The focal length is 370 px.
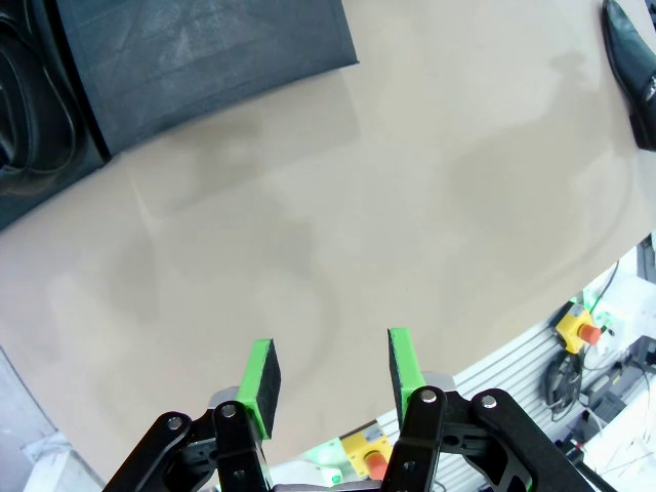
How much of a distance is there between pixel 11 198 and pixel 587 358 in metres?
1.064

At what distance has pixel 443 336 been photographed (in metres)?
0.435

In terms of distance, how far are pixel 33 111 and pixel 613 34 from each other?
0.716 meters

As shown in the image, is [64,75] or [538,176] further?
[538,176]

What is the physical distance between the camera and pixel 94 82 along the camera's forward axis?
21.9 cm

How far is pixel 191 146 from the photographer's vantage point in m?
0.317

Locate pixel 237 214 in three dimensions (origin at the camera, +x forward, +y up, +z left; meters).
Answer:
(0.342, 0.035, 0.087)

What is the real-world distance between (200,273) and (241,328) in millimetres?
71

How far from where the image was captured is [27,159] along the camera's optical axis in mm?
156

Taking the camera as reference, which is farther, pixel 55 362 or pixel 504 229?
pixel 504 229

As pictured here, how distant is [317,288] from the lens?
0.378m

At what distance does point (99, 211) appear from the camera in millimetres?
306

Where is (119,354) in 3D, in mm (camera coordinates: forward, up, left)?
(338, -107, 221)

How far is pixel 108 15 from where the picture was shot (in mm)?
199

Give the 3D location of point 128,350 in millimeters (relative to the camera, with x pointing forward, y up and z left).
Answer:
(340, -102, 210)

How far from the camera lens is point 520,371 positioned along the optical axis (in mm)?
682

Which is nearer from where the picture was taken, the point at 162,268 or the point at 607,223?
the point at 162,268

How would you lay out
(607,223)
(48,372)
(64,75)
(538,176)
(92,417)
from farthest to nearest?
(607,223) → (538,176) → (92,417) → (48,372) → (64,75)

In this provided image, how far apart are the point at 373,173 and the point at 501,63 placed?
22.2cm

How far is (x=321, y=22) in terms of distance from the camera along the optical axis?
0.256 metres

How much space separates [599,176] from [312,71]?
0.466 meters

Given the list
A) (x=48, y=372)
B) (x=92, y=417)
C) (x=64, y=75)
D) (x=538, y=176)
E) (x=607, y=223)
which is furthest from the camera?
(x=607, y=223)

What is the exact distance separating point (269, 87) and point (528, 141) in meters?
0.329
